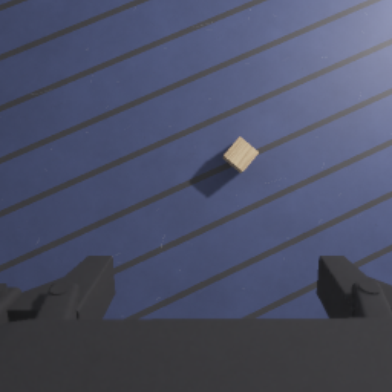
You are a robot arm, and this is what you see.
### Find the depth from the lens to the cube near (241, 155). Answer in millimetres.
approximately 319 mm

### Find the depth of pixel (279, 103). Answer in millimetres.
approximately 341 mm

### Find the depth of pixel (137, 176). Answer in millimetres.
approximately 348 mm

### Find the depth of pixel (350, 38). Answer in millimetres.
approximately 338 mm

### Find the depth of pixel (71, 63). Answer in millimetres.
approximately 348 mm

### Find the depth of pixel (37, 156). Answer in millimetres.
approximately 351 mm

